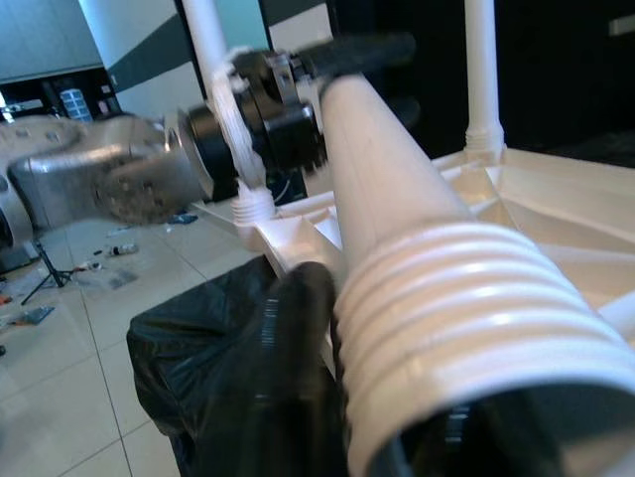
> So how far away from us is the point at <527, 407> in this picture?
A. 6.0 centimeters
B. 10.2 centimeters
A
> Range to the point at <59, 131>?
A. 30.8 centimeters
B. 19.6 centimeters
B
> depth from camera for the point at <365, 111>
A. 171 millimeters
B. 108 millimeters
A
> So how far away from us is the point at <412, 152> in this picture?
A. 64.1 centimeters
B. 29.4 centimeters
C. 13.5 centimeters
C
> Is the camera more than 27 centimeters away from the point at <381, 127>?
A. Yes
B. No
B
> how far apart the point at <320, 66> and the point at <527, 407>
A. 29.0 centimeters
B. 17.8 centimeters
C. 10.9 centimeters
B
